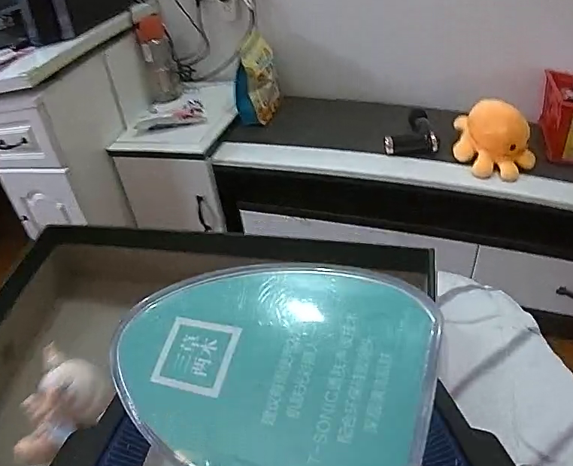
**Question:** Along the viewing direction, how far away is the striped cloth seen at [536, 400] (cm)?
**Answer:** ~22.9 cm

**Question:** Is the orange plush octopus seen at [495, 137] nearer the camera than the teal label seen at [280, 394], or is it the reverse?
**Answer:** the teal label

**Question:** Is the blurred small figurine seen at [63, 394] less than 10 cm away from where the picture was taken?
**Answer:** no

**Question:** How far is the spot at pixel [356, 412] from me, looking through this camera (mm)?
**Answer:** ~75 mm

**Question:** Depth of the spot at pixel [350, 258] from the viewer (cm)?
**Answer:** ~27.6 cm

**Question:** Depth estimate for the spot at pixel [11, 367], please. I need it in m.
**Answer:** ~0.275 m

